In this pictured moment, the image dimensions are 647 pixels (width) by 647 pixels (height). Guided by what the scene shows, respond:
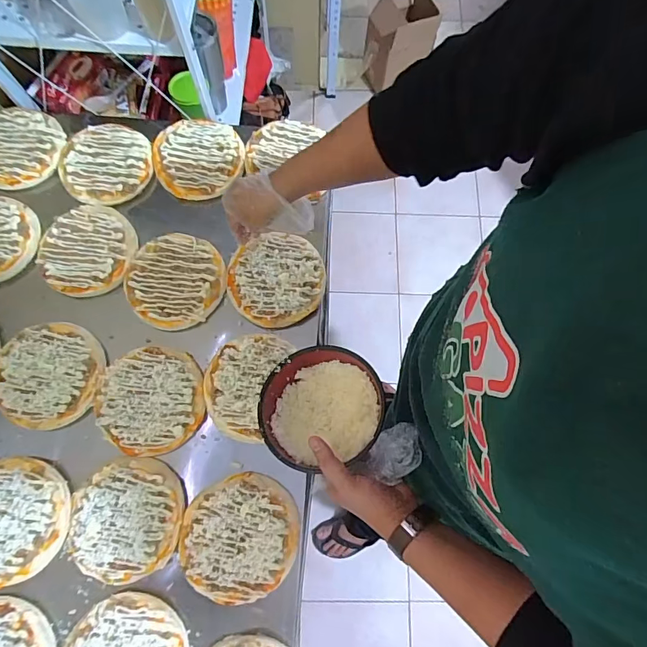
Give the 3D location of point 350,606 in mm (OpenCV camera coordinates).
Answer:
(77, 808, 1199)

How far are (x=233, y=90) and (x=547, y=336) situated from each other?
1193 millimetres

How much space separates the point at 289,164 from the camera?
484 mm

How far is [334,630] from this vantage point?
1176mm

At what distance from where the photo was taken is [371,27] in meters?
1.556

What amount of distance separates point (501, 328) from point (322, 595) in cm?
124.9

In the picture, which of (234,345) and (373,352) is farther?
(373,352)

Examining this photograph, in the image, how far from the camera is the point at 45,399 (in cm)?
57.8

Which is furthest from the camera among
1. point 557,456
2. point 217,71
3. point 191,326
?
point 217,71

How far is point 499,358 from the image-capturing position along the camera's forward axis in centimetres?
22.3

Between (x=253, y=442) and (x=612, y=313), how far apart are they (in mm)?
489

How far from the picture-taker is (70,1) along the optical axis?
573 mm

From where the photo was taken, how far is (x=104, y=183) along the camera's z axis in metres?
0.678

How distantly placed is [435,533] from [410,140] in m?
0.376

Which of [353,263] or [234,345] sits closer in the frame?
[234,345]

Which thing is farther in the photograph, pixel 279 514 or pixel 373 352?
pixel 373 352

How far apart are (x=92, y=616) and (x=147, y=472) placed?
17.4 cm

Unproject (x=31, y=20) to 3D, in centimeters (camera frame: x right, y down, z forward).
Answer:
(-44.1, -45.8, 63.3)

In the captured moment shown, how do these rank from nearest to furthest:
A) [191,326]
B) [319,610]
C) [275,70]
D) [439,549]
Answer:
[439,549]
[191,326]
[319,610]
[275,70]

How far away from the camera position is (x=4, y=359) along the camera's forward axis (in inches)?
23.29

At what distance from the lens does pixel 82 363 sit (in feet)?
1.952

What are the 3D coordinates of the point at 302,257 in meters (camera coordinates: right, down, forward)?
(-0.032, -0.101, 0.643)

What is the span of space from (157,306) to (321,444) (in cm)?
34.2
